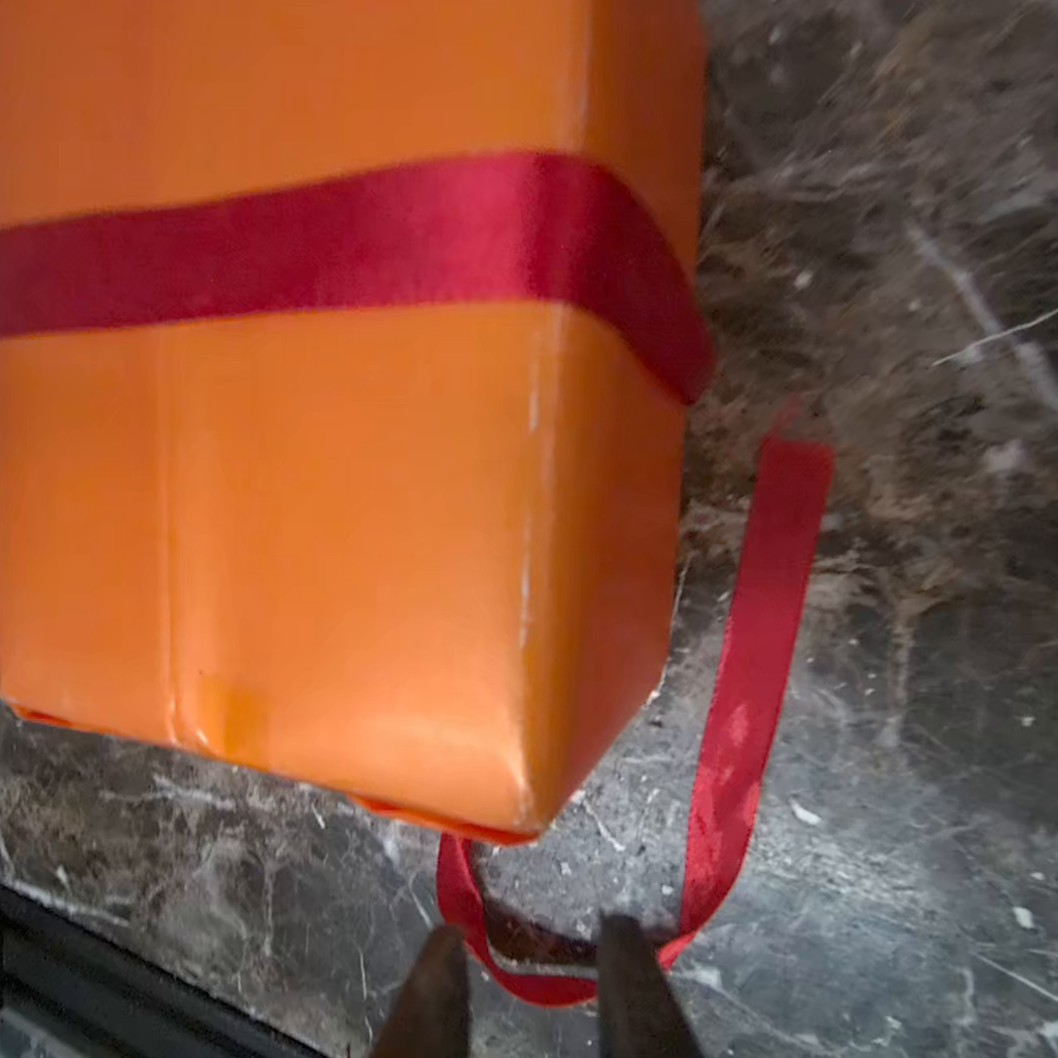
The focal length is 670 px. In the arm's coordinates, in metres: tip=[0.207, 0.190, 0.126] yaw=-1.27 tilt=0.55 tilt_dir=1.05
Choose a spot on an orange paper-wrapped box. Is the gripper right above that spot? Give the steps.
Orange paper-wrapped box: at (340, 245)
Going straight down, the gripper lands at: (687, 723)
Offset right in the image: about -0.039 m
Offset up in the image: about 0.100 m
Image right, in the arm's axes = (cos(yaw), sin(yaw)) = (cos(-1.27), sin(-1.27)) = (0.296, -0.955)
Image up, in the arm's axes = (-sin(yaw), cos(yaw)) = (0.955, 0.296)
Move = offset right * image right + offset up * image up = -0.039 * (0.296, -0.955) + 0.100 * (0.955, 0.296) = (0.084, 0.067) m
New position = tip + move = (0.207, 0.190) + (0.084, 0.067) = (0.291, 0.257) m
Length of the move = sqrt(0.084^2 + 0.067^2) = 0.107 m
Lined up (within 0.02 m)? 0.107 >= 0.02, so no
